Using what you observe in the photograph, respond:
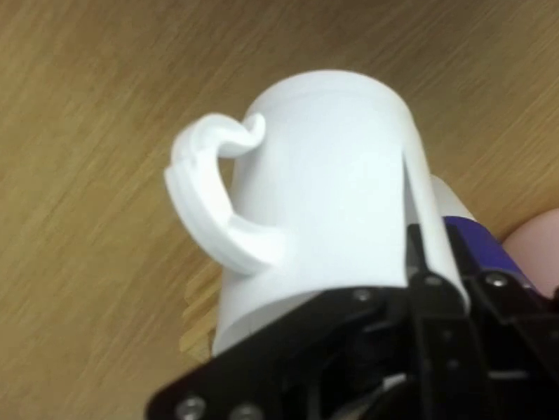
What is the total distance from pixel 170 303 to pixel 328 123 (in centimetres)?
25.9

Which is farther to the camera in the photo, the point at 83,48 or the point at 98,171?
the point at 98,171

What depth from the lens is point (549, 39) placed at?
28.6 centimetres

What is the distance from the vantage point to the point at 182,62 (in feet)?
0.928

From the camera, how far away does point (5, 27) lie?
27.0 centimetres

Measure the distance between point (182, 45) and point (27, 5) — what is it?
7.2 centimetres

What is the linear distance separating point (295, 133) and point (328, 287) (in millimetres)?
58

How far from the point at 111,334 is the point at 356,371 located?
31.5 cm

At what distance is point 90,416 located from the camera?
1.483 ft

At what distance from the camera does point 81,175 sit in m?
0.319

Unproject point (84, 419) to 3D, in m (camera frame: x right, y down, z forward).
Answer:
(-0.159, 0.173, 0.454)

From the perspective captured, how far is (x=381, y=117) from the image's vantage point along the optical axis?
16.7cm

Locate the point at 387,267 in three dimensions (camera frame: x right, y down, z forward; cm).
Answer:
(2.7, 1.4, 12.8)

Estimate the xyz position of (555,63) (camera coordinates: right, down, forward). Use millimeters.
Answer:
(168, -90, 295)

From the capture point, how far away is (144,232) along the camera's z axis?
0.347m

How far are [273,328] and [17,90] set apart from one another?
0.241 m

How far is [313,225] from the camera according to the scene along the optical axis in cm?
13.8

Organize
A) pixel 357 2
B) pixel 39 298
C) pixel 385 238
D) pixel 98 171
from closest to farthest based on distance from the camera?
1. pixel 385 238
2. pixel 357 2
3. pixel 98 171
4. pixel 39 298

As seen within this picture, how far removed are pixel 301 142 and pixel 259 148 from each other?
0.050ft

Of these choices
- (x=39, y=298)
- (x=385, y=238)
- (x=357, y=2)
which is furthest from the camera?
(x=39, y=298)

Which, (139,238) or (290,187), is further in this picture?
(139,238)

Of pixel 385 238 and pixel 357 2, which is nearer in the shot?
pixel 385 238

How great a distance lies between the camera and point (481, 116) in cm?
31.3
